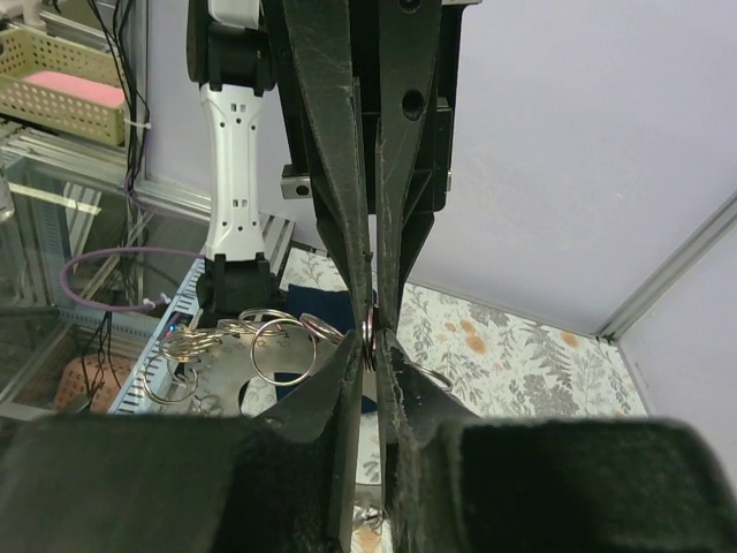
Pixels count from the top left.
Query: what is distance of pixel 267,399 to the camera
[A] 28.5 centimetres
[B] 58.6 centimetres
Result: [B]
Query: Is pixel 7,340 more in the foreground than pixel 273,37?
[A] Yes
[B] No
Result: [B]
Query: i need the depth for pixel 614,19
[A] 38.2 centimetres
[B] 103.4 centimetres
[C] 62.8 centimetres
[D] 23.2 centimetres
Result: [C]
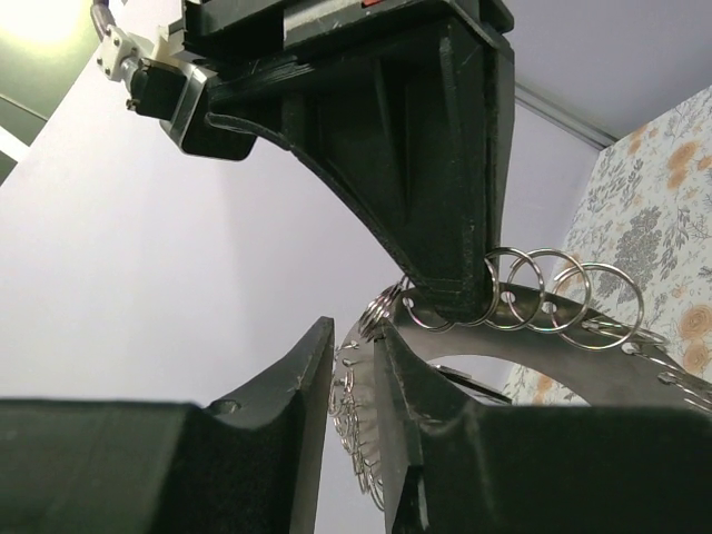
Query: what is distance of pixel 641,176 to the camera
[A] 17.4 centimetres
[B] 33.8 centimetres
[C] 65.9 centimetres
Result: [C]
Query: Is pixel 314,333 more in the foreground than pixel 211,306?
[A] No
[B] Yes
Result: [B]
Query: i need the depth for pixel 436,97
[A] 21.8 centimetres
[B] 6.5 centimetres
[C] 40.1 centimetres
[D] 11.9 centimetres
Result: [D]
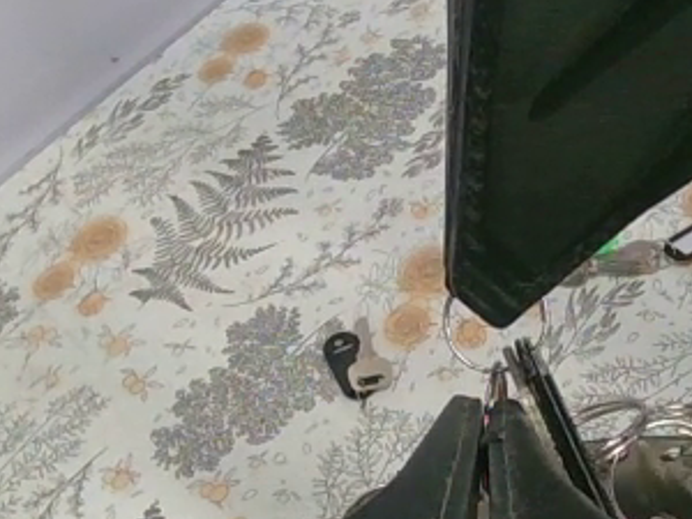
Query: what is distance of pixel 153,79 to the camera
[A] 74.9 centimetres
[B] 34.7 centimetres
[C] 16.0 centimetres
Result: [A]
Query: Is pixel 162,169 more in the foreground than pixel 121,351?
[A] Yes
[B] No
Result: [B]
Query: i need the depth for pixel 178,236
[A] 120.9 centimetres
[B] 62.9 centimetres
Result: [B]
